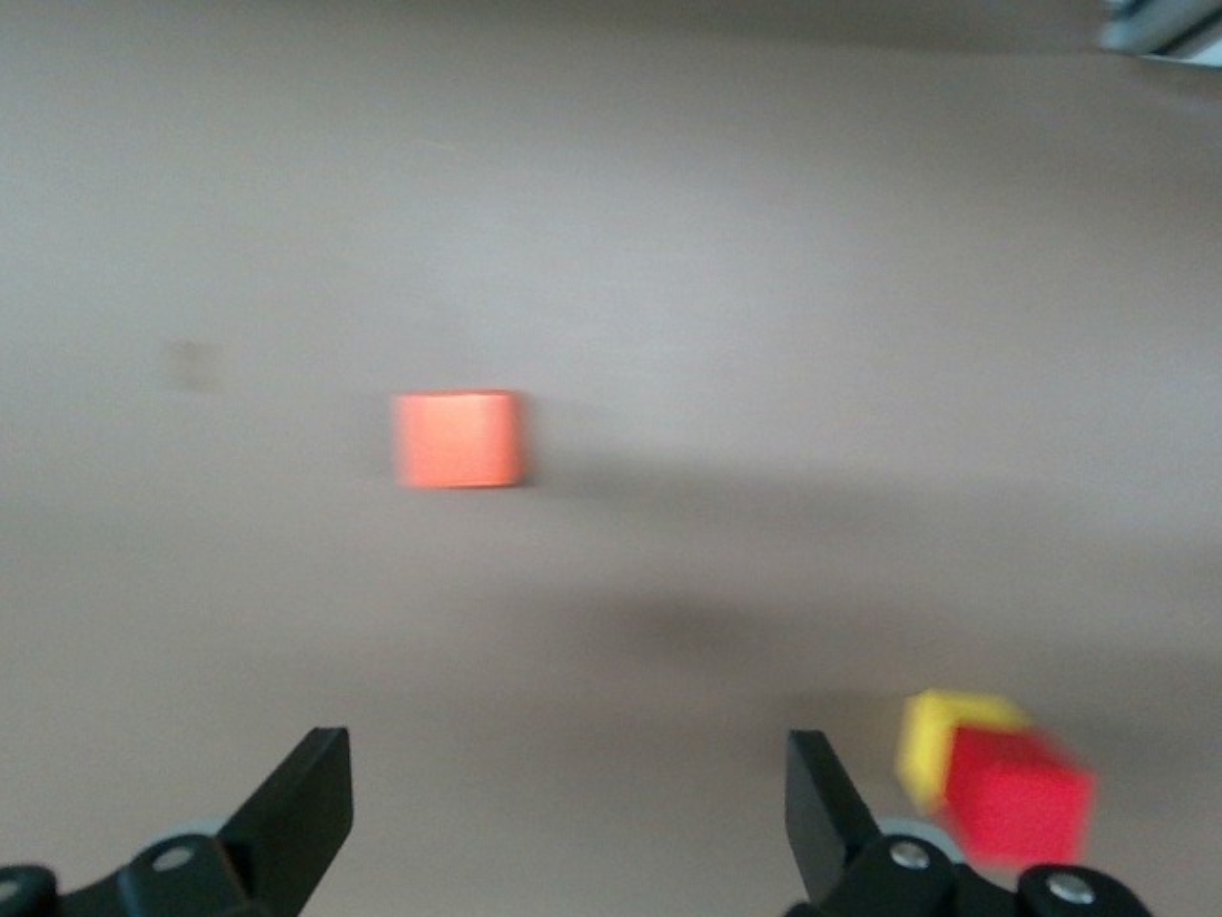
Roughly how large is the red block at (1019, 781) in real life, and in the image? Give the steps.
Physical size ≈ 6.7 cm
Opposite edges: (1014, 868), (1023, 731)
Size in pixels = √((1023 - 1014)² + (868 - 731)²) = 137 px
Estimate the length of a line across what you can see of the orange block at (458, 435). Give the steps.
Physical size ≈ 5.0 cm
Opposite edges: (457, 390), (460, 486)
Size in pixels = √((460 - 457)² + (486 - 390)²) = 96 px
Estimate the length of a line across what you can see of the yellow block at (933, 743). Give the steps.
Physical size ≈ 7.3 cm
Opposite edges: (897, 776), (987, 696)
Size in pixels = √((987 - 897)² + (776 - 696)²) = 120 px
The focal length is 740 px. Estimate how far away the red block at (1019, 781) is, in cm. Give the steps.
Depth = focal length × physical size / size in pixels = 740 × 6.7 / 137 = 36.2 cm
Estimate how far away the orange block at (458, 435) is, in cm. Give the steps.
Depth = focal length × physical size / size in pixels = 740 × 5.0 / 96 = 38.5 cm
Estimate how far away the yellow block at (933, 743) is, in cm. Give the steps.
Depth = focal length × physical size / size in pixels = 740 × 7.3 / 120 = 45.0 cm
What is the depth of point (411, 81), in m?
0.413
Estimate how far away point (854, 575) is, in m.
0.436
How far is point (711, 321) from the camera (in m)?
0.421
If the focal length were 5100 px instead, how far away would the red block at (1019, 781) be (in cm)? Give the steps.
Depth = focal length × physical size / size in pixels = 5100 × 6.7 / 137 = 249.4 cm
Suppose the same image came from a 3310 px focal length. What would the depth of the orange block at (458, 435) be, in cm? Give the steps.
Depth = focal length × physical size / size in pixels = 3310 × 5.0 / 96 = 172.4 cm
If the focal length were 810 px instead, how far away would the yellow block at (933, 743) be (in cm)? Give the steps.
Depth = focal length × physical size / size in pixels = 810 × 7.3 / 120 = 49.3 cm
